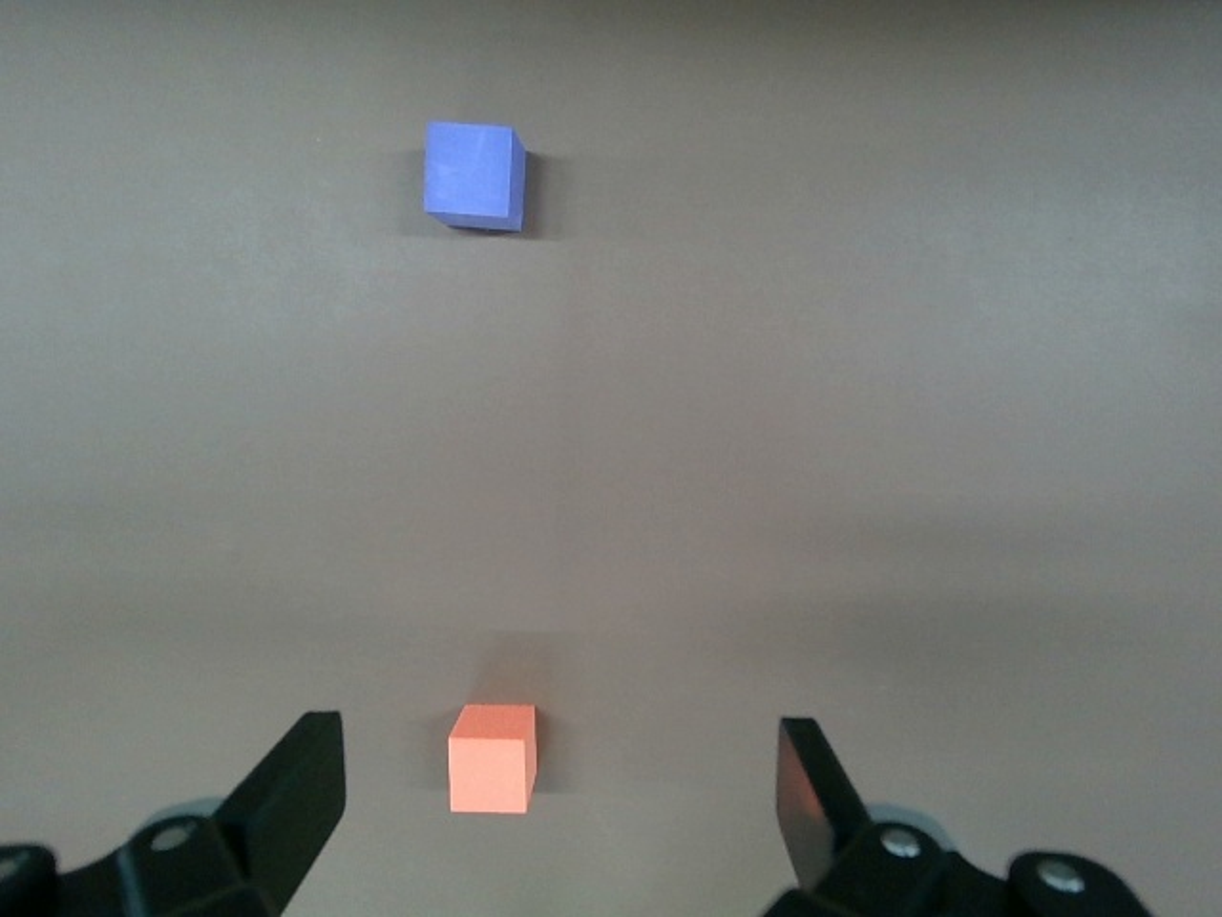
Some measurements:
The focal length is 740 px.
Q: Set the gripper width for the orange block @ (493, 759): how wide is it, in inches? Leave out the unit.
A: 2.7
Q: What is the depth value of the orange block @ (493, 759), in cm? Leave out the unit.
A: 57.8
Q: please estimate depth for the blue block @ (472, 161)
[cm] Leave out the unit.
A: 50.7
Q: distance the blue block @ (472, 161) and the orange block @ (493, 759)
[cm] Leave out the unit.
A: 44.6
